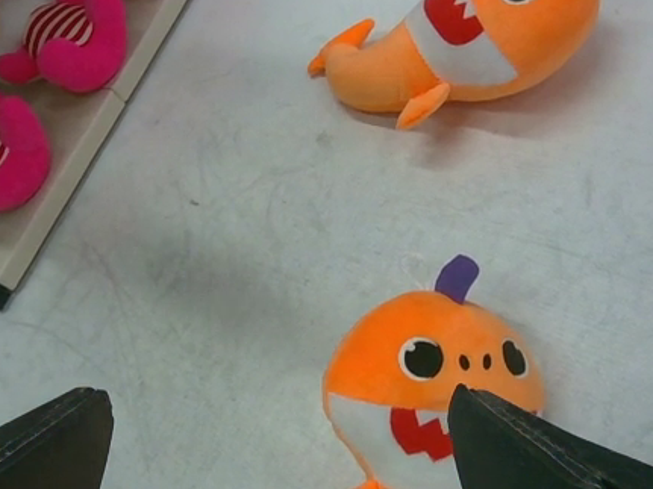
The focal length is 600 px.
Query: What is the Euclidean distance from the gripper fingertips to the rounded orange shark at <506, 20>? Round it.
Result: 0.35 m.
